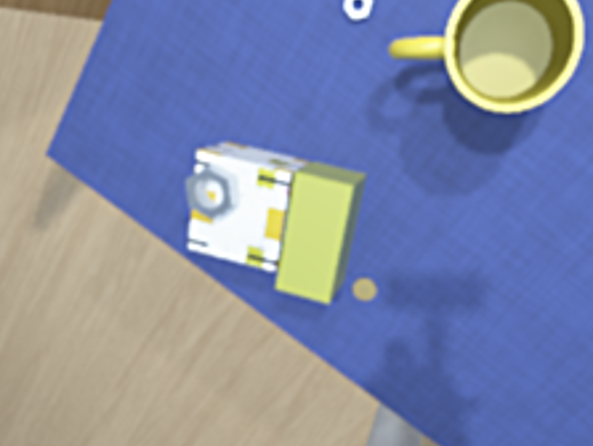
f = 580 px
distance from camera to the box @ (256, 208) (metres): 0.42
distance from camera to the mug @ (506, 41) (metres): 0.39
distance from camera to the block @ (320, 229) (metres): 0.41
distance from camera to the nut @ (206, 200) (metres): 0.42
